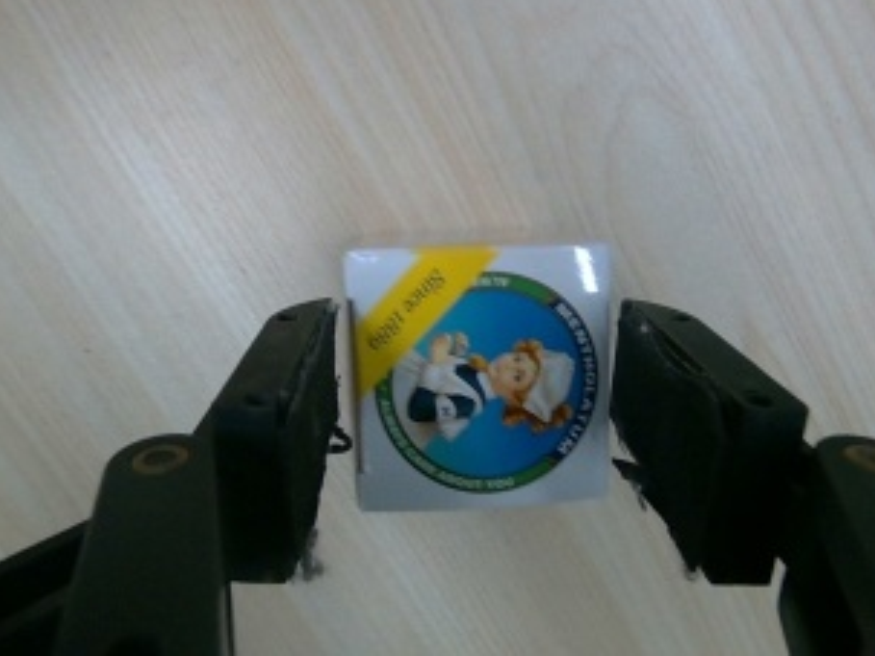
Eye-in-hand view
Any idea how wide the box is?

around 1.6 inches

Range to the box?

around 4.0 inches

